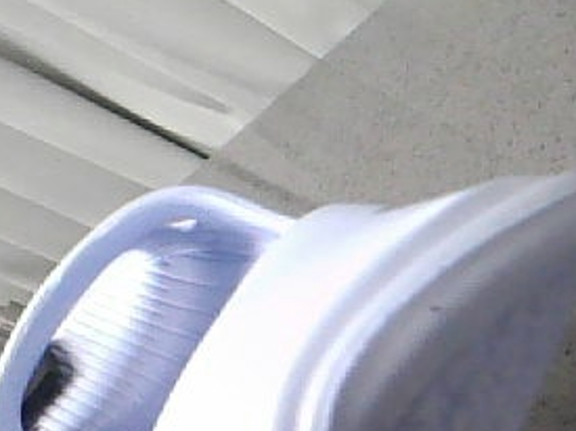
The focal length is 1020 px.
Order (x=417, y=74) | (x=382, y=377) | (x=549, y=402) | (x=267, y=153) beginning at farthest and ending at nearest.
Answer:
(x=267, y=153) > (x=417, y=74) > (x=549, y=402) > (x=382, y=377)

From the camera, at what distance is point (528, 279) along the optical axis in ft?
0.435

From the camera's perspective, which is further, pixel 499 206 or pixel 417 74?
pixel 417 74

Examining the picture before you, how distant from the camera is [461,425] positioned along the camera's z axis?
13.6cm

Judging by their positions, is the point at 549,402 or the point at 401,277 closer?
the point at 401,277

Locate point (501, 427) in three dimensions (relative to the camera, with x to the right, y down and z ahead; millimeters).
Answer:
(31, 31, 148)

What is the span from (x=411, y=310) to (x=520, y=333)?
1.07 inches

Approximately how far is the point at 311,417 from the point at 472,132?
46.2cm

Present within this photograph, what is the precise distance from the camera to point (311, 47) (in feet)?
2.763

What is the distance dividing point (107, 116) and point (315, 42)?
0.287m

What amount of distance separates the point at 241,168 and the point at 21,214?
453mm

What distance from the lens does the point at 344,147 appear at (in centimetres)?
71.2

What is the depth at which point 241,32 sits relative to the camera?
854 mm

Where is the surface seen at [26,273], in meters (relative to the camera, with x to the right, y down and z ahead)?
(-0.358, 0.080, 1.415)

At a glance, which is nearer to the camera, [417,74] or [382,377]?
[382,377]

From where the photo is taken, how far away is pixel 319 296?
0.127 metres

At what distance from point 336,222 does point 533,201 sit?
3.3cm

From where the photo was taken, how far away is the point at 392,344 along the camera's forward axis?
0.376 ft

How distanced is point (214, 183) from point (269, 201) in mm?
172

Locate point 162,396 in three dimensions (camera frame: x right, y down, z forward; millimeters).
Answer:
(-39, 57, 318)

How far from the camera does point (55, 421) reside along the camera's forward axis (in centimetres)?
33.9

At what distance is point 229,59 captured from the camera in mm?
880

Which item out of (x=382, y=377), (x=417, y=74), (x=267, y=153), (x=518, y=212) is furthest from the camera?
(x=267, y=153)
